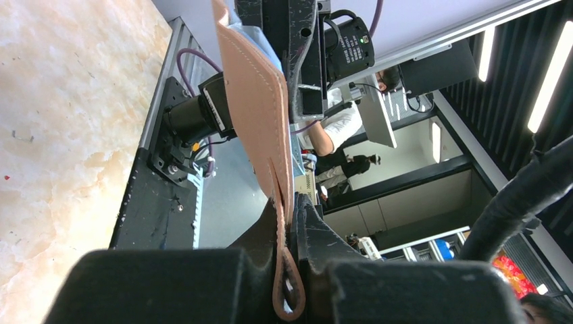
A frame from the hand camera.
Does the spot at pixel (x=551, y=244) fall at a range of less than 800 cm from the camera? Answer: Yes
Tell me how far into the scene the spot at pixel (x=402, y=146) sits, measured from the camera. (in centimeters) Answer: About 473.6 cm
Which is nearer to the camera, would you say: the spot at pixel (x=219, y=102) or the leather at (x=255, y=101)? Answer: The leather at (x=255, y=101)
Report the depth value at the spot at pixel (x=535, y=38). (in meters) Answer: About 2.747 m
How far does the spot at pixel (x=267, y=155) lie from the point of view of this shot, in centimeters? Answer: About 12.4 cm
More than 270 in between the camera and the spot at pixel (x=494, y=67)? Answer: No
